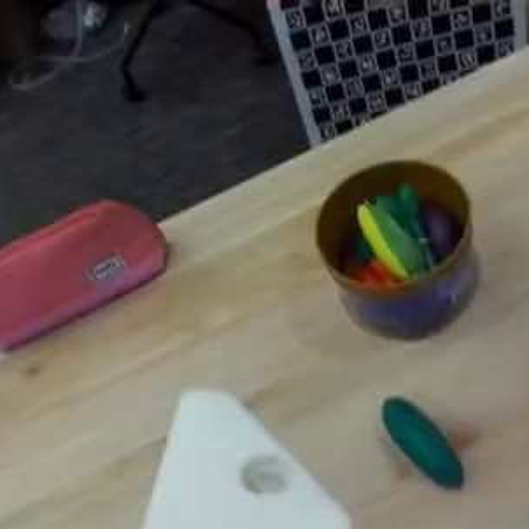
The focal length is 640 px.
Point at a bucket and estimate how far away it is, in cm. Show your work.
Location: (405, 312)
Edge pixels: (384, 162), (408, 336)
Size in the image = √((408 − 384)² + (336 − 162)²) = 176 px
True size ≈ 16.2 cm
Depth = focal length × true size ÷ size in the image = 640 × 16.2 ÷ 176 = 58.9 cm
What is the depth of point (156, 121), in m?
2.45
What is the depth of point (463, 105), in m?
0.75
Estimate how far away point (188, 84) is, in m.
2.52
